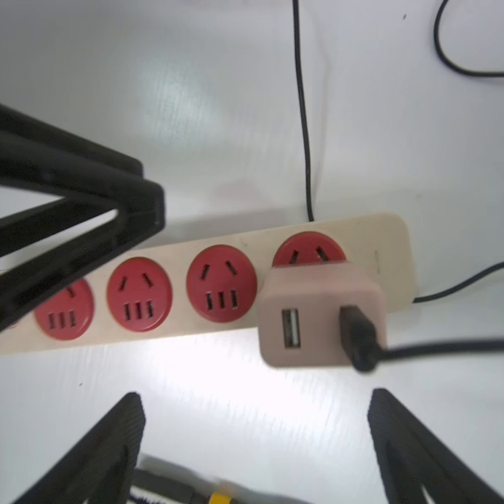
the power strip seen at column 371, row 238 forward offset from the fingertips along the tool axis = 0.06m
planar fingertip move to the power strip = right 0.05m and up 0.03m
